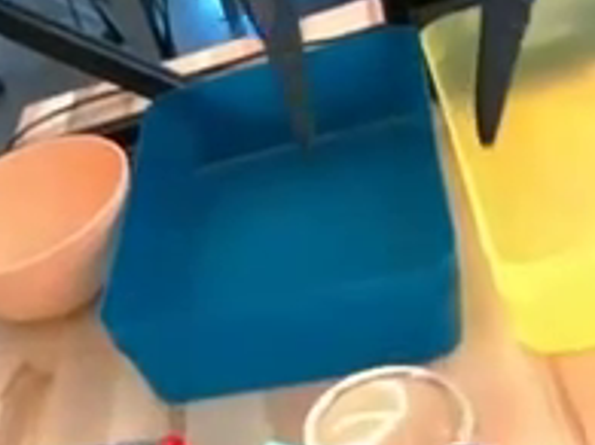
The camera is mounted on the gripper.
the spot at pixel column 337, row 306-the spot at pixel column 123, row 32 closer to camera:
spot at pixel column 337, row 306
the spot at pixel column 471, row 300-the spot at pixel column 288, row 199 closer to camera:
spot at pixel column 471, row 300
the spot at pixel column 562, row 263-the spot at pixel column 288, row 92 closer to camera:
spot at pixel column 288, row 92
